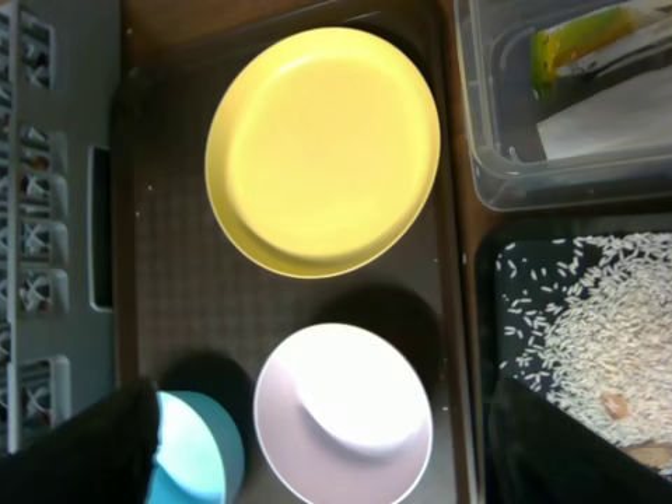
Relative to the camera, is the surface at column 507, row 429 nearer than the surface at column 513, row 67? Reply YES or NO.
YES
Relative to the camera, is the surface at column 293, row 312 nearer than the surface at column 112, row 189? Reply YES or NO.
YES
Relative to the camera, is the surface at column 195, row 452 nearer than the surface at column 265, row 413? Reply YES or NO.
NO
What's the distance to the surface at column 508, row 49 from the camera position?
about 11.8 inches
If I drew a straight line from the surface at column 195, row 452 to the surface at column 513, row 67, how long would it be?
about 14.9 inches
I need the actual distance from the surface at column 507, row 429 to the surface at column 508, row 49, not the on-screen one.
about 11.1 inches
